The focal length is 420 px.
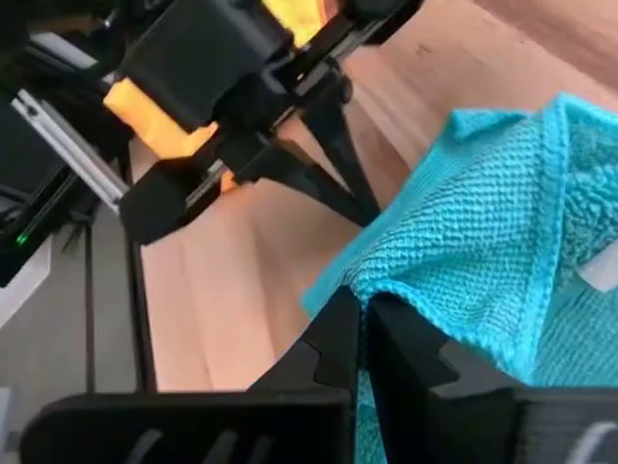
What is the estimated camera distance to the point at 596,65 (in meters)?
0.177

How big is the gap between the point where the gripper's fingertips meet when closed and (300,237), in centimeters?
13.9

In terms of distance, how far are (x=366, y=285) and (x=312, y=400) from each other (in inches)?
2.64

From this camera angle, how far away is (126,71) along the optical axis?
137mm

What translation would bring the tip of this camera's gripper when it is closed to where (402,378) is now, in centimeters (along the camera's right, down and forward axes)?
(0.0, 0.6, -3.9)

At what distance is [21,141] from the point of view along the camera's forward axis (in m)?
1.669

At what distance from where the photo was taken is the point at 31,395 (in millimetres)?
1648

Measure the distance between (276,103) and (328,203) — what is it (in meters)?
0.055

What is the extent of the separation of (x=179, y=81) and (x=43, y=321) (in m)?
2.039

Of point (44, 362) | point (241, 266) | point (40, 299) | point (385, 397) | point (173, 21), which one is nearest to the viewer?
point (385, 397)

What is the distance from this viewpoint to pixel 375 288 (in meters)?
0.100

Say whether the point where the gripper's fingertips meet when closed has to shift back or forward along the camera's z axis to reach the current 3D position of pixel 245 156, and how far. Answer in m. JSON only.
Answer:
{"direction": "forward", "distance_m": 0.079}

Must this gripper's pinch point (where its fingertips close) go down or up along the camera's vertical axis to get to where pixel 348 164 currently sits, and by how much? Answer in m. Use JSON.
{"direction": "up", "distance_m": 0.050}

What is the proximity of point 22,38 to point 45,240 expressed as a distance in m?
0.424

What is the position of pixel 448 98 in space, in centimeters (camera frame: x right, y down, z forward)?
(7.6, -7.2, 22.3)

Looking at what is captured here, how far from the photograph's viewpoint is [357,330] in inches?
3.11

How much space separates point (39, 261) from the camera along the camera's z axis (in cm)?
195.2

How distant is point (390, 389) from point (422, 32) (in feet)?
0.791

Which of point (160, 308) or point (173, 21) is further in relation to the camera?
point (160, 308)

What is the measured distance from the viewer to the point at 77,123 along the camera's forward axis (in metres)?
0.419

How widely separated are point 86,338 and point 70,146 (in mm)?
1380

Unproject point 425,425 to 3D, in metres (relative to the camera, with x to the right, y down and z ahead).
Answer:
(0.017, 0.028, 0.060)

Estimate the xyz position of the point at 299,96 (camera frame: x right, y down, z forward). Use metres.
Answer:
(-0.004, -0.058, 0.179)

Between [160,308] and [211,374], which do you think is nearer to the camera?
[211,374]

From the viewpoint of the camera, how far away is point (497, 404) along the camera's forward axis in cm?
4.0

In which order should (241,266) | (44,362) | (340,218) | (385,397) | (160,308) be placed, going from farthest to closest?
1. (44,362)
2. (160,308)
3. (241,266)
4. (340,218)
5. (385,397)
